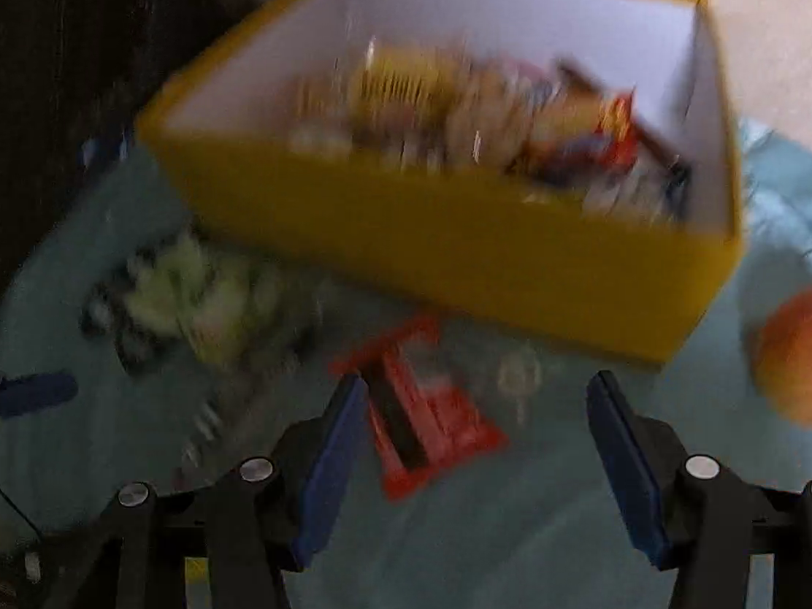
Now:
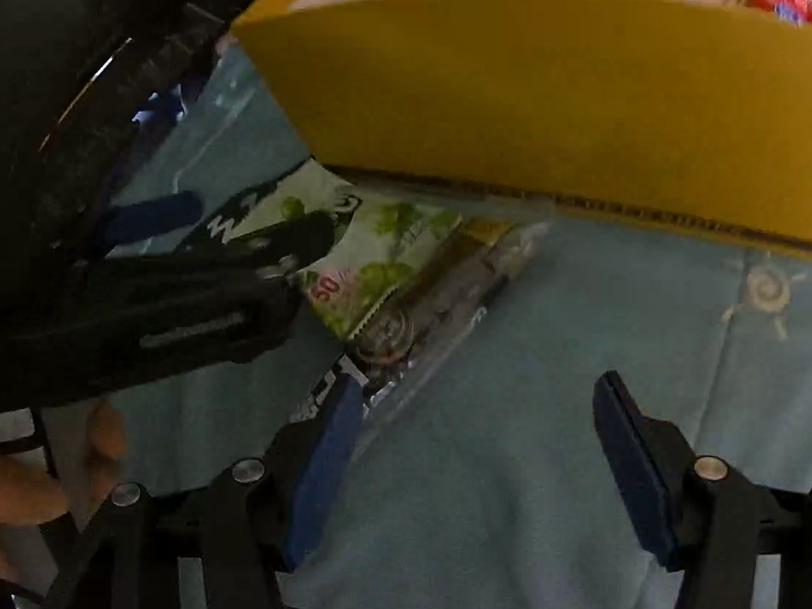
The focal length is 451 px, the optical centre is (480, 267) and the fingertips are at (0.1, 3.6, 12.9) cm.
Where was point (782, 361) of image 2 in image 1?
[516, 441]
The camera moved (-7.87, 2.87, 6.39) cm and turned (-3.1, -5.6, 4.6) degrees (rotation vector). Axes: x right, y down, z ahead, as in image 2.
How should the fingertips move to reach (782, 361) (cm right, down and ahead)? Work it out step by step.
Match in image 1: (516, 441)
Lens distortion: too large to triangulate
Estimated depth ~ 15.6 cm
Right of the camera ~ 12.8 cm
Down from the camera ~ 4.0 cm
From the fingertips = (right, down, depth) - fingertips = (12.8, 4.0, 15.6) - (0.1, 3.6, 12.9) = (12.7, 0.4, 2.7) cm
Between the fingers? no
